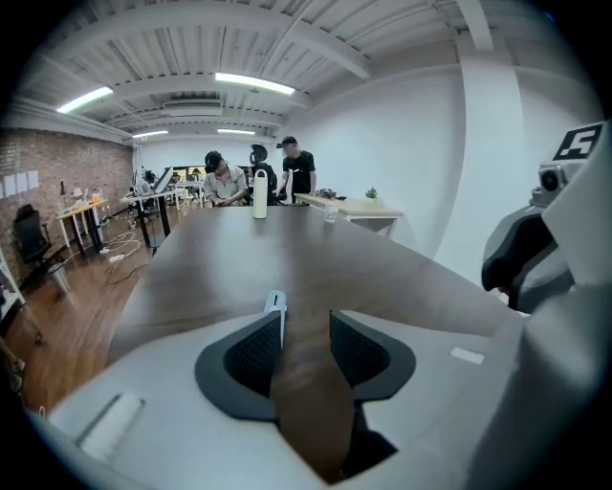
[request] Please tell me the depth of the white bottle at [259, 193] as seen from the camera. Give it in meters. Reply in plain English.
[reply] Close to 0.596 meters.
[request] Work out how far the point at [382, 271] is from the camera's viewpoint. Give it in meters. Reply in plain English.
[reply] I'd estimate 0.338 meters.
[request] Work out how far the point at [334, 121] is from the camera's viewpoint. Give it in meters. Reply in plain English.
[reply] Somewhere near 2.302 meters.
[request] what depth is the point at [364, 186] at
Give it in meters. Reply in plain English.
[reply] Its depth is about 2.031 meters.
